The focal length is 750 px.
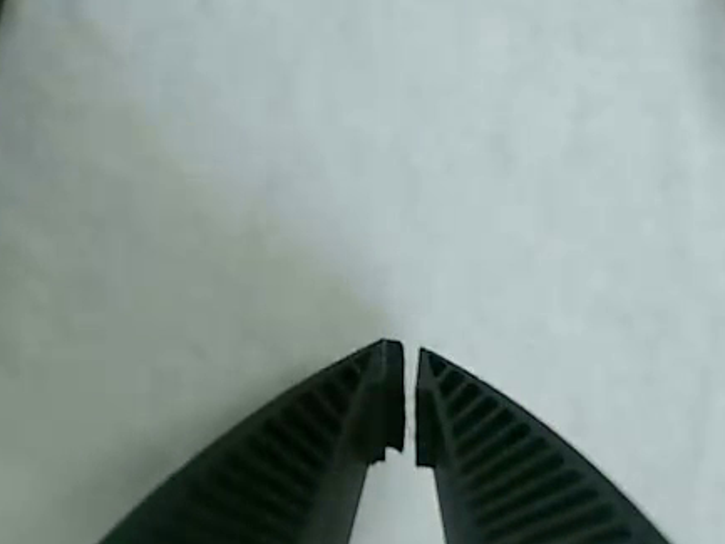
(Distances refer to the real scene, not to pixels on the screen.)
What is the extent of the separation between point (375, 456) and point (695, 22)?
0.319 feet

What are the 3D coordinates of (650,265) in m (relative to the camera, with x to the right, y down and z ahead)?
(0.052, -0.001, 0.133)

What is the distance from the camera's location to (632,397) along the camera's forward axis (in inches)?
5.20

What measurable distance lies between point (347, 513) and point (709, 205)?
0.276 ft

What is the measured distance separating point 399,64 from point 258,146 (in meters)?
0.028

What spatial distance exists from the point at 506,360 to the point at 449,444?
1.35 inches

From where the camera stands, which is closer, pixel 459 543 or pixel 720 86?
pixel 459 543

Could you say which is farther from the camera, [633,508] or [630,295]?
[630,295]

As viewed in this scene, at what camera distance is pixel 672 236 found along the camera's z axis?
0.133 m

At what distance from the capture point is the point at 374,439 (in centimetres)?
11.7

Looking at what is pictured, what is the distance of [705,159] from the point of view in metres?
0.134

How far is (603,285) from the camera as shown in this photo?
0.132 meters

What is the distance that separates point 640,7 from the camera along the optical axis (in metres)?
0.134

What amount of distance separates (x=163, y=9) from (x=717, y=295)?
110 millimetres

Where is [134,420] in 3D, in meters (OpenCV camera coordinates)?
(-0.037, 0.024, 0.129)

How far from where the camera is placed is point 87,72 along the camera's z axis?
13.1 cm

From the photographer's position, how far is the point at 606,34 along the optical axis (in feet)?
0.439

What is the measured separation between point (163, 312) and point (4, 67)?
4.7 cm

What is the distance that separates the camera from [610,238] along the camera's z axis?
133 mm

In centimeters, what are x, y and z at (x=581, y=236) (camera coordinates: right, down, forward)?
(3.9, -0.6, 13.3)
